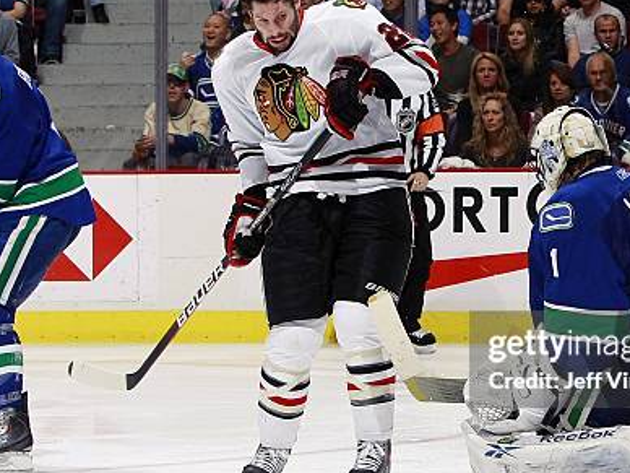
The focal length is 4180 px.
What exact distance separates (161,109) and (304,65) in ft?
28.6

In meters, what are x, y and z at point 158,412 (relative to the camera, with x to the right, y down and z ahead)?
(-0.50, 0.56, 13.41)

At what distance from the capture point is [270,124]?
9863 mm

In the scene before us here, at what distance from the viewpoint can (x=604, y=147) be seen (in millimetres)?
8937

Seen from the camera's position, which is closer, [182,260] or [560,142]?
[560,142]

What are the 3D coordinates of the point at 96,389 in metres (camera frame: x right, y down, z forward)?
(-0.76, 0.53, 14.59)

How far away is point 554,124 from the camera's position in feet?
29.3

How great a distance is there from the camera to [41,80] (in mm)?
18945

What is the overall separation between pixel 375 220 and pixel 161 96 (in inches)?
348

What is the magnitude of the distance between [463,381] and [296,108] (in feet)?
2.46

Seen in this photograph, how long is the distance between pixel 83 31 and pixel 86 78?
15.8 inches

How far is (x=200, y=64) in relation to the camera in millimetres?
18652

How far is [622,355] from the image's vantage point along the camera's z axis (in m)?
8.60

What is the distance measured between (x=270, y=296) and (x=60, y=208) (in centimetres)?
146

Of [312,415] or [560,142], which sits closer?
[560,142]

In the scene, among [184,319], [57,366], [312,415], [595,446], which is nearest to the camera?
[595,446]

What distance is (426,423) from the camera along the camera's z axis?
1261cm

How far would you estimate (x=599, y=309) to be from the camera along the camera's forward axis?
848 centimetres

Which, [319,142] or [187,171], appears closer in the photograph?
[319,142]

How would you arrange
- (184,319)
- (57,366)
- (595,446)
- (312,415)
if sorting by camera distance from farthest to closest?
(57,366), (312,415), (184,319), (595,446)

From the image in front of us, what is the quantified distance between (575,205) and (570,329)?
262 millimetres

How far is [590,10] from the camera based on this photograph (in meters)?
18.9

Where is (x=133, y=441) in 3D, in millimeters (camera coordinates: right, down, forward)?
(-517, 585, 11961)
